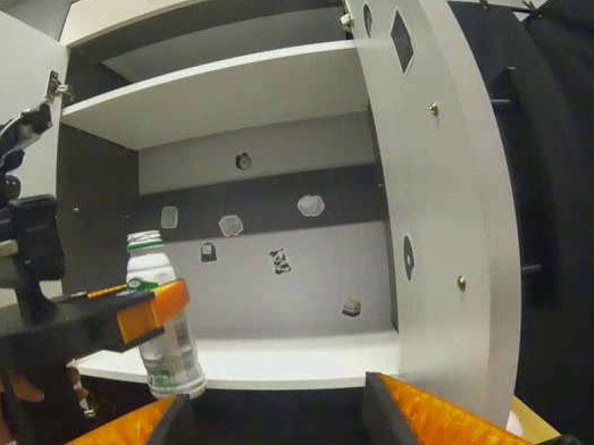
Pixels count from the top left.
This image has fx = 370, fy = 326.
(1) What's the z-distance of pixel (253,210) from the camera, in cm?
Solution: The depth is 70.6 cm.
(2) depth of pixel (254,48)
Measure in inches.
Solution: About 25.3 in.
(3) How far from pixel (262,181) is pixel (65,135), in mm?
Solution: Straight line: 384 mm.
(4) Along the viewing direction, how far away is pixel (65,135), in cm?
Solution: 49.8 cm, roughly.
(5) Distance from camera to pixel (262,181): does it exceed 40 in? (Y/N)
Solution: N.
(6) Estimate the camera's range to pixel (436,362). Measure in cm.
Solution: Roughly 22.4 cm from the viewpoint.
